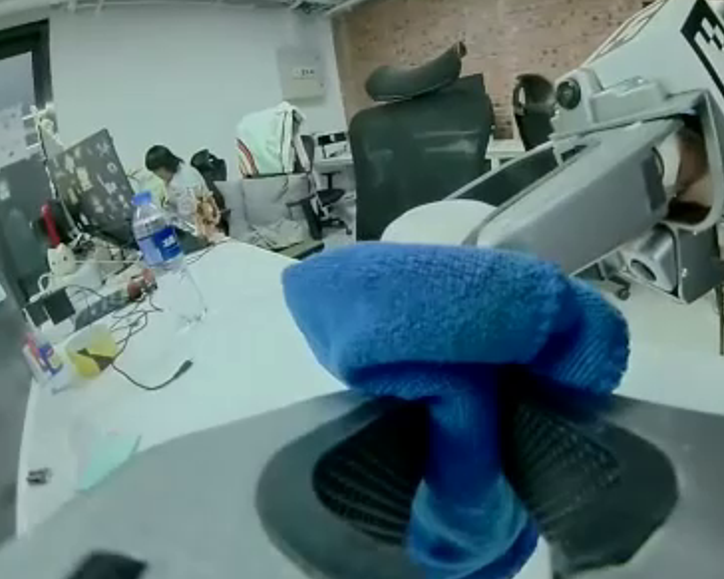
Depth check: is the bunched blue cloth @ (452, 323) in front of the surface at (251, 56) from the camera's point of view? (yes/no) yes
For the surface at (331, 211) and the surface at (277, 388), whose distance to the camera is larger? the surface at (331, 211)
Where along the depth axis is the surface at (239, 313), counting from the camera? 0.55 metres
